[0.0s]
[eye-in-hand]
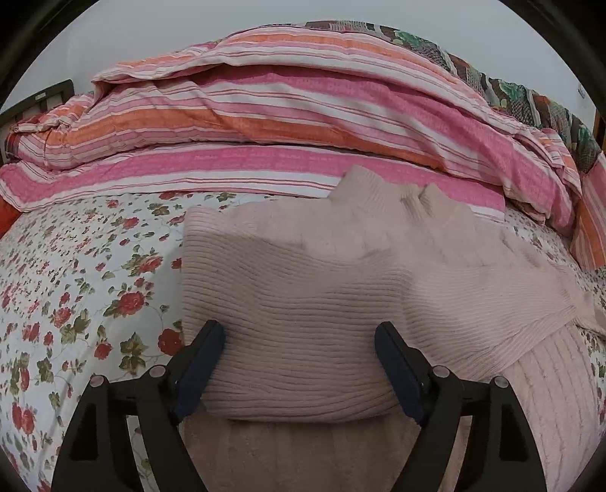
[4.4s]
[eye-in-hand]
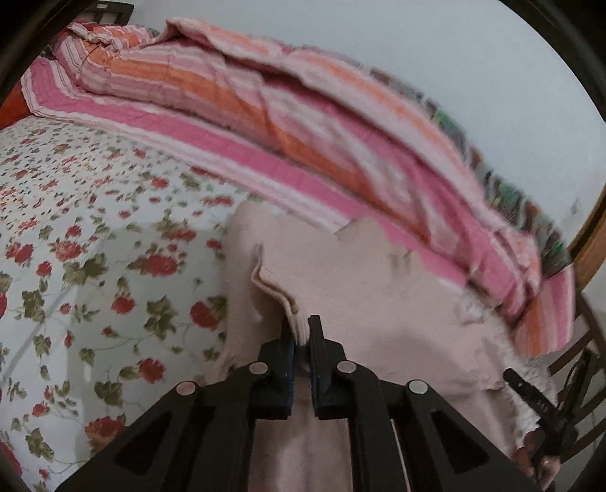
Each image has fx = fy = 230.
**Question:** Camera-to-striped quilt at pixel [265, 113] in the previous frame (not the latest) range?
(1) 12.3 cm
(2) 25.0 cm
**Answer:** (2)

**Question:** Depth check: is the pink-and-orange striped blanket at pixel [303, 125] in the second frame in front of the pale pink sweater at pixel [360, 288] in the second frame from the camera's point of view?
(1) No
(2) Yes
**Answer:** (1)

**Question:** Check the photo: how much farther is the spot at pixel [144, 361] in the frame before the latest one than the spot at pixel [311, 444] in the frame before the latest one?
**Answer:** 2.3 cm.

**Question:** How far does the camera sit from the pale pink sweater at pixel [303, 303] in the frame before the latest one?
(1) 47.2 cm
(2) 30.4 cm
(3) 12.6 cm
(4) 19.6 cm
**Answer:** (3)

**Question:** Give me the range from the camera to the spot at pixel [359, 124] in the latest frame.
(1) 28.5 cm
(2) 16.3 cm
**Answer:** (1)

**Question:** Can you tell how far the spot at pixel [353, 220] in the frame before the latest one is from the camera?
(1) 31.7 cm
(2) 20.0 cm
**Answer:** (2)

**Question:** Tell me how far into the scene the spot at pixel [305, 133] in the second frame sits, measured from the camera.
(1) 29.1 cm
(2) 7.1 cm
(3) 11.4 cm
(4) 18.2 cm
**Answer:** (1)

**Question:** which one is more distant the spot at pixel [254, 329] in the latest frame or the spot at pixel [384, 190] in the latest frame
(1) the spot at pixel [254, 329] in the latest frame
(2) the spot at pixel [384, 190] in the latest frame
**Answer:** (2)

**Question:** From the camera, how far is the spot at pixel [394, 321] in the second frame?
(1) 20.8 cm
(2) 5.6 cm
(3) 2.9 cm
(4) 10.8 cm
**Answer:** (1)

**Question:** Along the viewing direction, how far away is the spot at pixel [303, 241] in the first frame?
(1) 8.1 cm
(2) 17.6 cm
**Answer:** (2)

